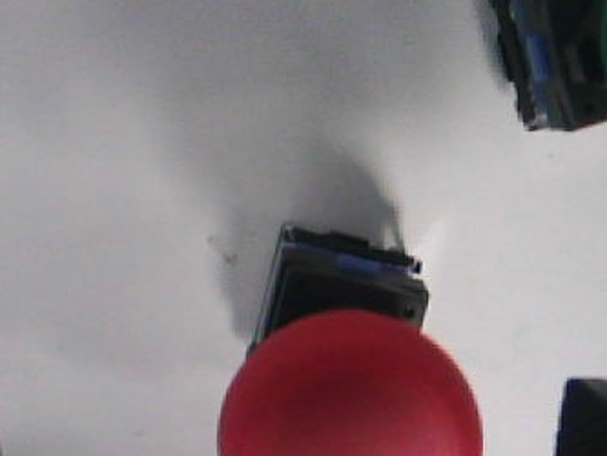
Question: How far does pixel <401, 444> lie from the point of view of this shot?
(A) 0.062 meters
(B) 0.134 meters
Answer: B

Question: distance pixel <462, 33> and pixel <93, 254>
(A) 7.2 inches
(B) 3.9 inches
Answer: B

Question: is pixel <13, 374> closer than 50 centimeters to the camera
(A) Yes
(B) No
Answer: A

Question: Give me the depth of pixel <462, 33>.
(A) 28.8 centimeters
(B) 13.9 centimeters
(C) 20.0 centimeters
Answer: C

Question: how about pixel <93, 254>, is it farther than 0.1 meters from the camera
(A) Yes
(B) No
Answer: A

